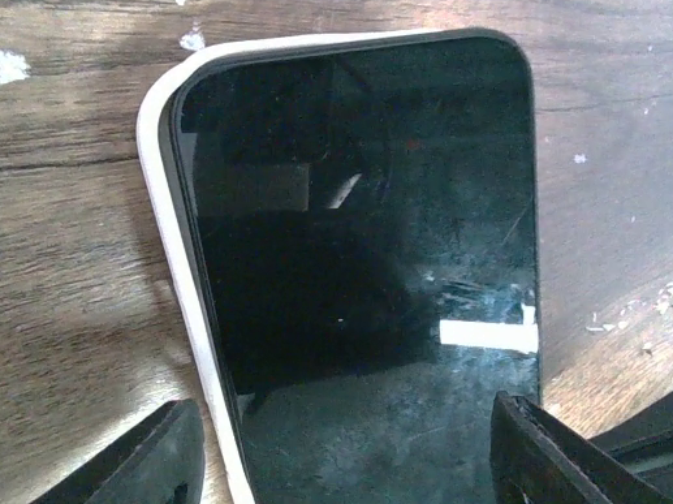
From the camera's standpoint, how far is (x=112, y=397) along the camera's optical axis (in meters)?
0.10

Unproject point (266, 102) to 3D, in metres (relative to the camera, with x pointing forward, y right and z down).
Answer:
(0.110, -0.015, -0.032)

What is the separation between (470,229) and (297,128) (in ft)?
0.23

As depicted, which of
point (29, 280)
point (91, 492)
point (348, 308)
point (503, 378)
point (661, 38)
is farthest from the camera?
point (661, 38)

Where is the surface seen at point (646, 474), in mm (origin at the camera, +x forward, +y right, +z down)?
(127, 78, 56)

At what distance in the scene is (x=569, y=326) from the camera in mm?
213

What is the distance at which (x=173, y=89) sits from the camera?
95 mm

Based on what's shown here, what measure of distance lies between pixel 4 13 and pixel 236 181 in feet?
0.16

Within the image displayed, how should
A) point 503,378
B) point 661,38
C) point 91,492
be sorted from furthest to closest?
point 661,38
point 503,378
point 91,492

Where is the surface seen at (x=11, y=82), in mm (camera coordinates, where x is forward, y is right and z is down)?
(84, -54, -28)

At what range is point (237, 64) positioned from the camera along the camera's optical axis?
0.341 feet

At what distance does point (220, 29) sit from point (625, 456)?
0.470 feet

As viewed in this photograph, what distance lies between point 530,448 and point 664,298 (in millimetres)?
250

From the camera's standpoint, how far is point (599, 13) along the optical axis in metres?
0.19

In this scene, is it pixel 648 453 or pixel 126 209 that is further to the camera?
pixel 648 453

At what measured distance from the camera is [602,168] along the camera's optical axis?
8.31 inches

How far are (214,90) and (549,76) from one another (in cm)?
13.0

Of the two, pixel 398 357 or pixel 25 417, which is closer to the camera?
pixel 25 417

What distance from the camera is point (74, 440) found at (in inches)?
3.90

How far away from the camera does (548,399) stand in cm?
21.1

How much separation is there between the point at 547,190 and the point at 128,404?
15.7 centimetres

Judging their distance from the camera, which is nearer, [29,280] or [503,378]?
[29,280]

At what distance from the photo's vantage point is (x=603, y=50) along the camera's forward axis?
0.20 m
